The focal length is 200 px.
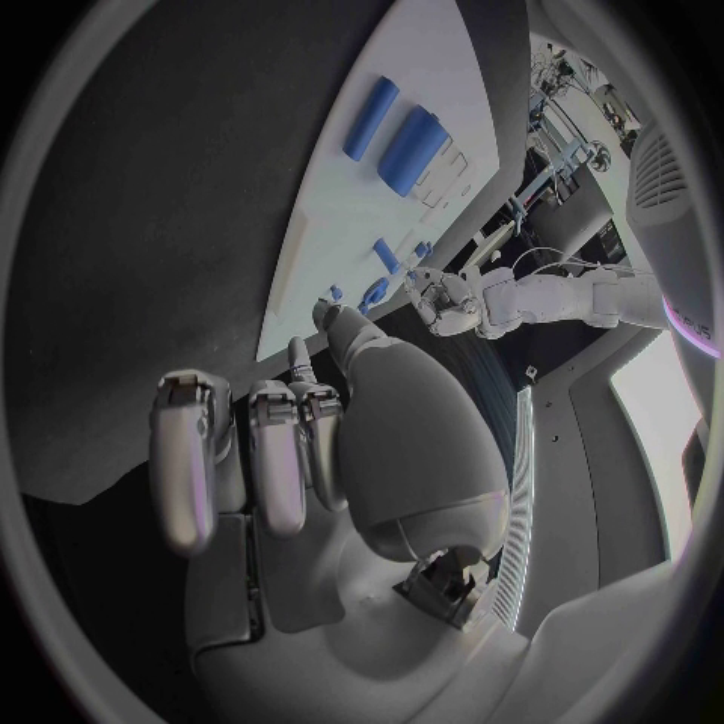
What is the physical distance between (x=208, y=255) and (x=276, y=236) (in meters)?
0.055

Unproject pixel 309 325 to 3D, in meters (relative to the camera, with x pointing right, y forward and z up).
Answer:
(-0.075, 0.321, 0.046)

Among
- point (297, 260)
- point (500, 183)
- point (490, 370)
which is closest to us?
point (297, 260)

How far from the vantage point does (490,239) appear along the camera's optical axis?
1.358 m

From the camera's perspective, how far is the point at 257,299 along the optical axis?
0.188 meters

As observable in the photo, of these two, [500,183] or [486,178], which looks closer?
[486,178]

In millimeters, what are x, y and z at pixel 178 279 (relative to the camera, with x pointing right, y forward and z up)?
(-122, 104, 45)

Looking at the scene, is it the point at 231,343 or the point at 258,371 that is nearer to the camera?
the point at 231,343

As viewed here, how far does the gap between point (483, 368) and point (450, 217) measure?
2.218 meters

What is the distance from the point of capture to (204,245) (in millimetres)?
103

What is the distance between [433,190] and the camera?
19.0 cm

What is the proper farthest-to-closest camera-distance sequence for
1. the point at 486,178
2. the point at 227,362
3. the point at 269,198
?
the point at 486,178 → the point at 227,362 → the point at 269,198

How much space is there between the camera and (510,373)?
2.603 metres

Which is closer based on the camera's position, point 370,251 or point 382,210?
point 382,210

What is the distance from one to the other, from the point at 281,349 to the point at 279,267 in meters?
0.164

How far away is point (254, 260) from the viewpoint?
147 mm

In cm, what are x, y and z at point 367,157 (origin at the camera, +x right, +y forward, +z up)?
(0.9, 12.9, 12.8)

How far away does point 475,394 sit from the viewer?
183.0 centimetres

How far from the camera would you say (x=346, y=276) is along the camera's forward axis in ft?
0.852

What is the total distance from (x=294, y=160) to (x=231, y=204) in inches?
1.80

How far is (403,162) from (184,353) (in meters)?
0.237

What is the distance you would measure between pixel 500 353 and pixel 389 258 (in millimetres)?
3147

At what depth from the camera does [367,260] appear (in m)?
0.269
